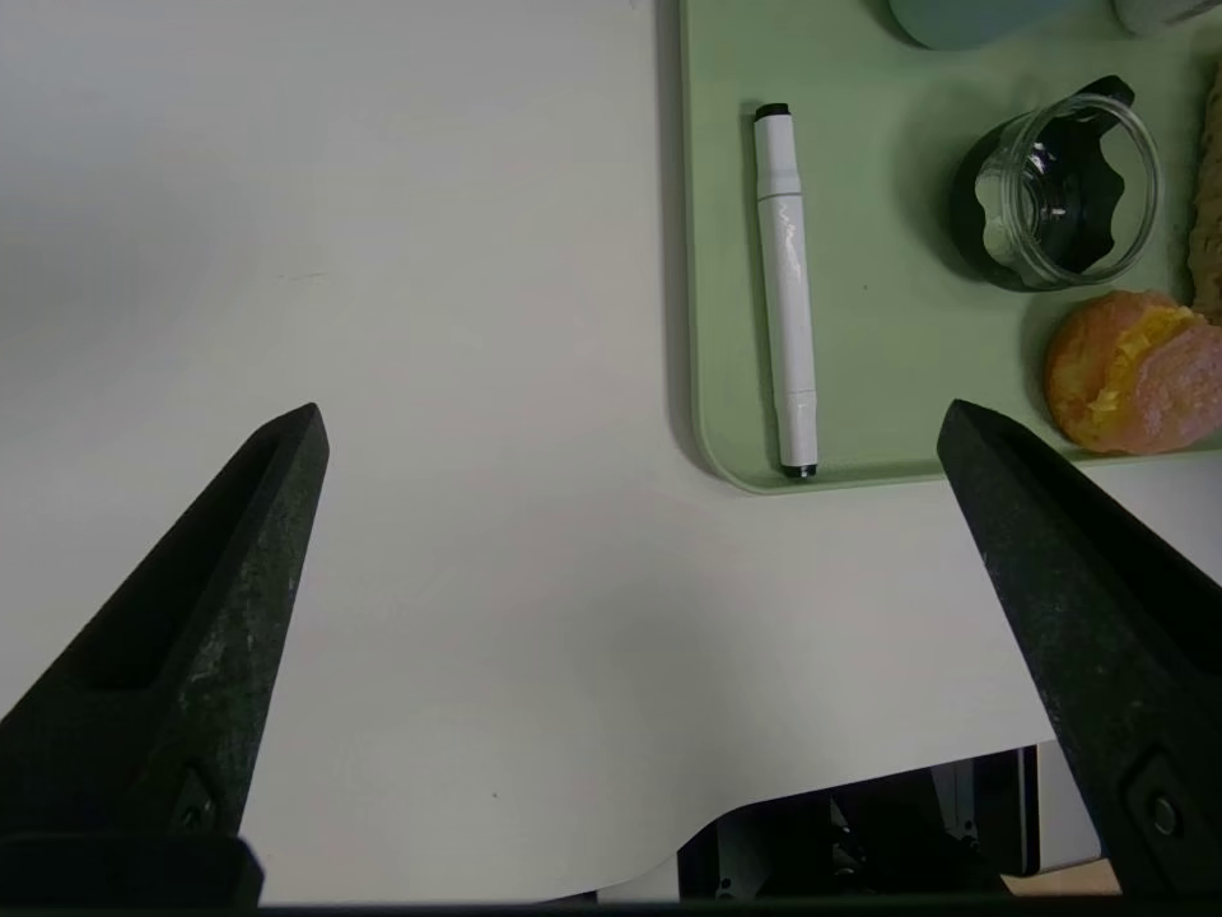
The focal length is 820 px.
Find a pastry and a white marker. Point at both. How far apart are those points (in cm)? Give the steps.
Pastry: pixel (1141, 380), depth ≈ 35.4 cm
White marker: pixel (779, 201), depth ≈ 33.9 cm
Difference across the image ≈ 17.7 cm
Depth difference = 35.4 − 33.9 = 1.5 cm
Distance = √(difference across the image² + depth difference²) = √(17.7² + 1.5²) = 17.8 cm
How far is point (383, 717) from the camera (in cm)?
32.7
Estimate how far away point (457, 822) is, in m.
0.34
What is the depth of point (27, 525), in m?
0.29
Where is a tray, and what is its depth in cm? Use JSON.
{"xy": [932, 339], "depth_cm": 37.3}
